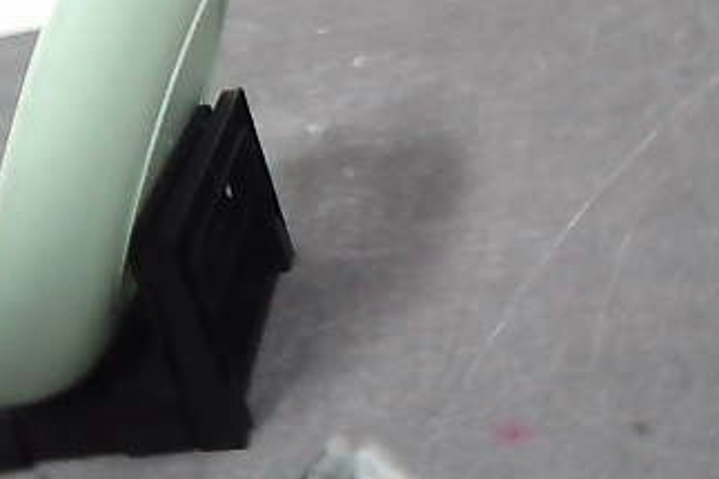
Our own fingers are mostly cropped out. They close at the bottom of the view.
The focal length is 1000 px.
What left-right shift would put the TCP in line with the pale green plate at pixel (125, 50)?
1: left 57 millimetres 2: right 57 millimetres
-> 1: left 57 millimetres
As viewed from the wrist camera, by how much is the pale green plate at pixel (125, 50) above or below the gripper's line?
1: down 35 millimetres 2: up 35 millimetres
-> 2: up 35 millimetres
